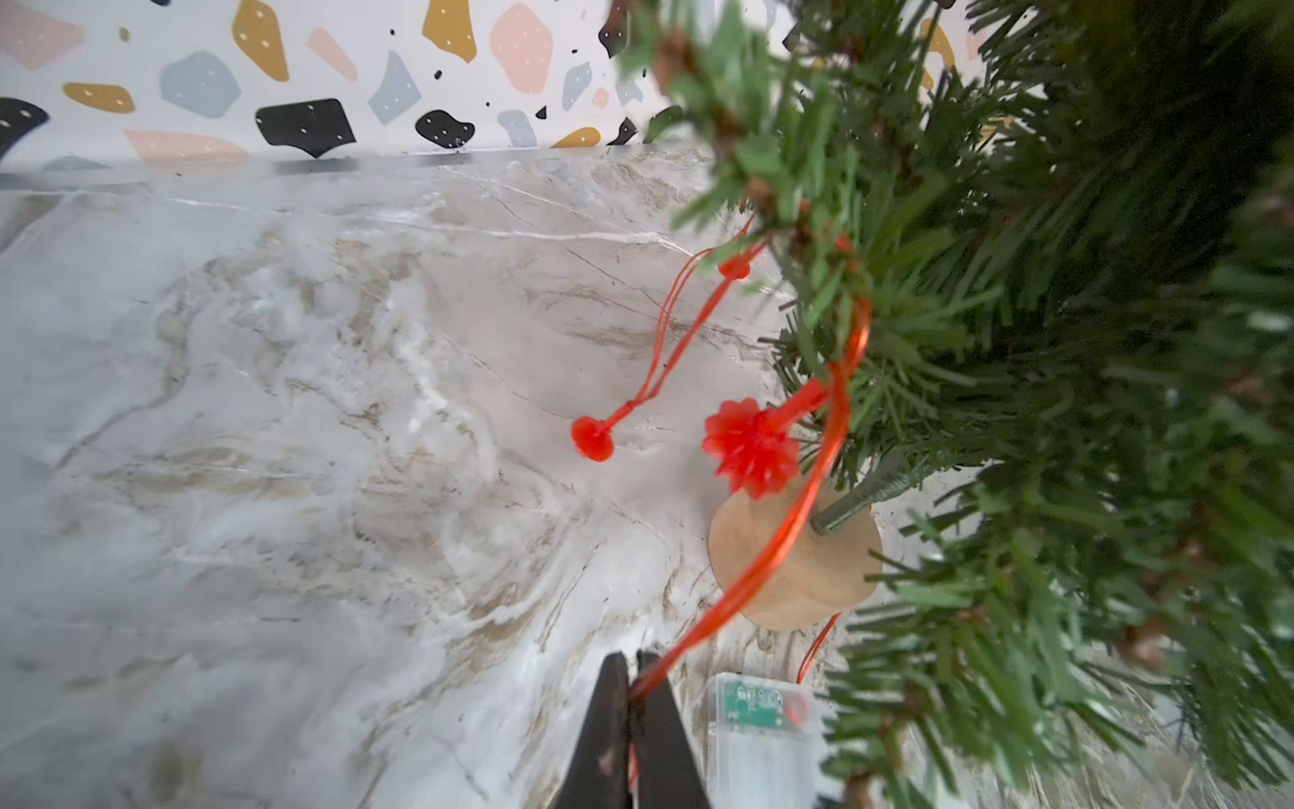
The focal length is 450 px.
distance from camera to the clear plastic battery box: 20.5 cm
